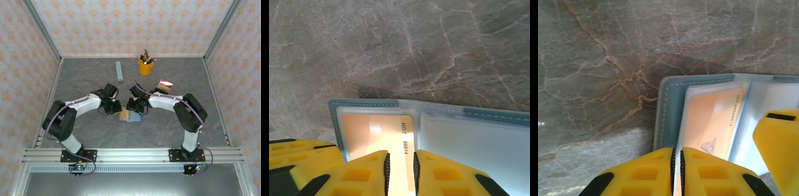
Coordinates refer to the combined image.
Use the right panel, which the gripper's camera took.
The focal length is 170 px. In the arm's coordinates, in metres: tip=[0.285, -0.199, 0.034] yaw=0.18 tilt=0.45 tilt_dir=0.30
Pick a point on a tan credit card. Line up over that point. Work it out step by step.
Tan credit card: at (712, 117)
Going straight down, the gripper lands at: (675, 151)
Offset right in the picture ≈ 0.029 m
Offset up in the picture ≈ 0.010 m
Picture right, in the arm's axes = (cos(yaw), sin(yaw)) = (cos(0.18), sin(0.18)) = (0.984, 0.179)
Picture up, in the arm's axes = (-sin(yaw), cos(yaw)) = (-0.179, 0.984)
Move = offset right × picture right + offset up × picture up = 0.029 × (0.984, 0.179) + 0.010 × (-0.179, 0.984) = (0.027, 0.015) m
Target = tip + move = (0.285, -0.199) + (0.027, 0.015) = (0.312, -0.184) m
Distance to move = √(0.027² + 0.015²) = 0.031 m
Already lined up (within 0.02 m)? 0.031 ≥ 0.02, so no
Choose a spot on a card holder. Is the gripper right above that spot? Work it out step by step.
Card holder: at (668, 100)
Going straight down, the gripper lands at: (675, 151)
Offset right in the picture ≈ -0.002 m
Offset up in the picture ≈ 0.031 m
Picture right, in the arm's axes = (cos(yaw), sin(yaw)) = (cos(0.18), sin(0.18)) = (0.984, 0.179)
Picture up, in the arm's axes = (-sin(yaw), cos(yaw)) = (-0.179, 0.984)
Move = offset right × picture right + offset up × picture up = -0.002 × (0.984, 0.179) + 0.031 × (-0.179, 0.984) = (-0.008, 0.030) m
Target = tip + move = (0.285, -0.199) + (-0.008, 0.030) = (0.277, -0.169) m
Distance to move = √((-0.008)² + 0.030²) = 0.031 m
Lined up (within 0.02 m)? 0.031 ≥ 0.02, so no
